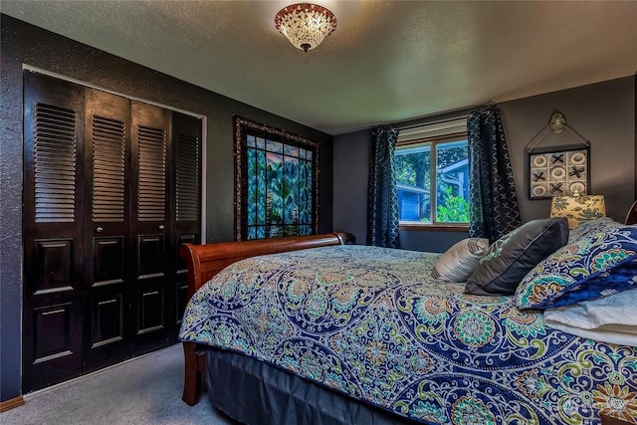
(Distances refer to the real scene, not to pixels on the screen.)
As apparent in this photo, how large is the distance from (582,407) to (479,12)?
205 centimetres

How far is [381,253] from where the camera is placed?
2.48 meters

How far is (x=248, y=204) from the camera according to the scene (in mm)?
3461

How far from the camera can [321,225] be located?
457cm

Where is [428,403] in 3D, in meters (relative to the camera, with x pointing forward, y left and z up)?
(1.07, -0.39, -0.67)

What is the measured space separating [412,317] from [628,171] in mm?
3034

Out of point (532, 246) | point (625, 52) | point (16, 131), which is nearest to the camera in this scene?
point (532, 246)

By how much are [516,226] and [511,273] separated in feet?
7.95

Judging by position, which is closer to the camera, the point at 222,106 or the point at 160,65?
the point at 160,65

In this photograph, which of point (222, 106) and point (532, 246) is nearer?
point (532, 246)

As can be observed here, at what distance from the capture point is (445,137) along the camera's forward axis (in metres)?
3.79

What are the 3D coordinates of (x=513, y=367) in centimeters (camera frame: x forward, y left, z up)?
(94, -60, -48)

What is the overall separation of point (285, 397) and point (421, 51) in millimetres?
2449

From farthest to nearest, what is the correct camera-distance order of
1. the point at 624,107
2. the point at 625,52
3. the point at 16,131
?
the point at 624,107
the point at 625,52
the point at 16,131

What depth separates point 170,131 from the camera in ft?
9.02

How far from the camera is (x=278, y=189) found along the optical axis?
12.6 feet

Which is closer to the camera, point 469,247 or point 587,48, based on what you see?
point 469,247

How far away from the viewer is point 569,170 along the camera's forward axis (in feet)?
9.84

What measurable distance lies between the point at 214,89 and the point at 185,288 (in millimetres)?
1963

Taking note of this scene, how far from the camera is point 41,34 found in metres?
2.06

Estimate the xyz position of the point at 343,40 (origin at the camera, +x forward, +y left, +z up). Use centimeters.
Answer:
(215, -18, 122)

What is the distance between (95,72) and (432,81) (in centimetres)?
280

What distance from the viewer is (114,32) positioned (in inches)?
82.4
